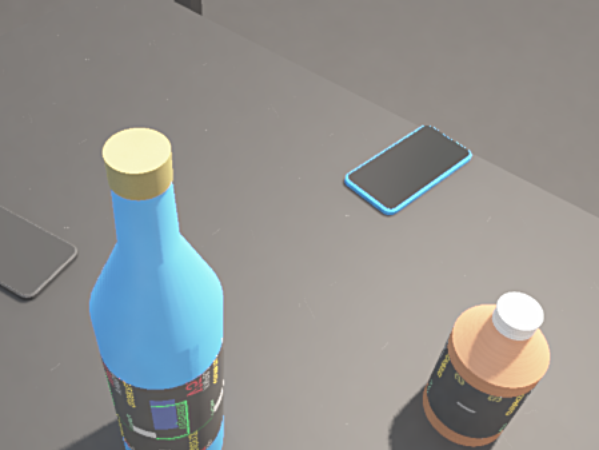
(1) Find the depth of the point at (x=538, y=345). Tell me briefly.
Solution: The point at (x=538, y=345) sits about 18.5 inches away.
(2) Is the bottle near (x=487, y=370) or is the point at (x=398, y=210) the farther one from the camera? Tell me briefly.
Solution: The point at (x=398, y=210), it's more distant.
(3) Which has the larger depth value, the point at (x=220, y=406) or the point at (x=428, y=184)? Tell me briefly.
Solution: The farther one is the point at (x=428, y=184).
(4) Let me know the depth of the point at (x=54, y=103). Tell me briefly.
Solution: Approximately 30.5 inches.
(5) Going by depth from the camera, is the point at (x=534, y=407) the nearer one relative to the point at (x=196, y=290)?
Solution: No
